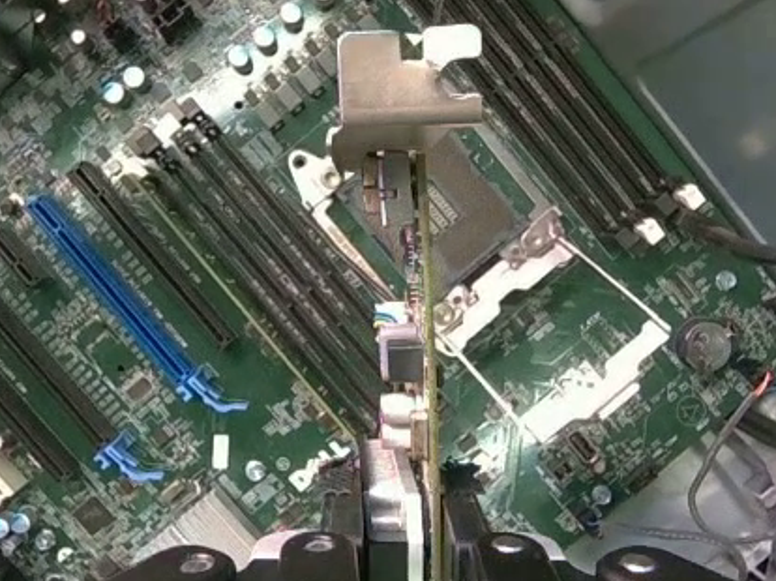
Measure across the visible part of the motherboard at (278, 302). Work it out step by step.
Real size ≈ 30.8 cm
Endpoints: (8, 557), (575, 24)
Size in pixels = sqrt((575 - 8)^2 + (557 - 24)^2) = 778 px
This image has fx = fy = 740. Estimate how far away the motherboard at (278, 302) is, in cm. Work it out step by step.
Distance = focal length * real size / size in pixels = 740 * 30.8 / 778 = 29.3 cm
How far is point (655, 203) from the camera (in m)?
0.279
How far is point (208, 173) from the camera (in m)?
0.286
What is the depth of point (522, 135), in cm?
29.1
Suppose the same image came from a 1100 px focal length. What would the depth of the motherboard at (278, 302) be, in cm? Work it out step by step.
Distance = focal length * real size / size in pixels = 1100 * 30.8 / 778 = 43.5 cm
